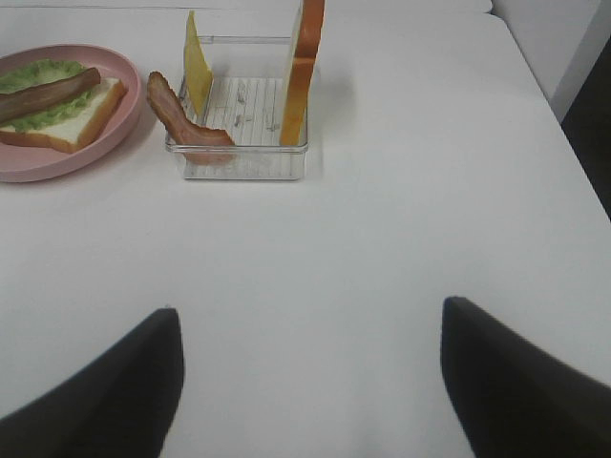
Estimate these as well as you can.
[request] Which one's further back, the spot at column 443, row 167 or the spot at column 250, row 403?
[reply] That would be the spot at column 443, row 167.
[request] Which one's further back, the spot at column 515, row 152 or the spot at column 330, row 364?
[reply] That would be the spot at column 515, row 152.
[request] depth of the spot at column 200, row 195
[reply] It's roughly 18 in from the lens.
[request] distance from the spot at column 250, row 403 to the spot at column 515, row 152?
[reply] ~14 in
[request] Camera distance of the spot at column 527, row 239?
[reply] Roughly 17 in.
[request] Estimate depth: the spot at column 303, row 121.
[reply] Approximately 19 in.
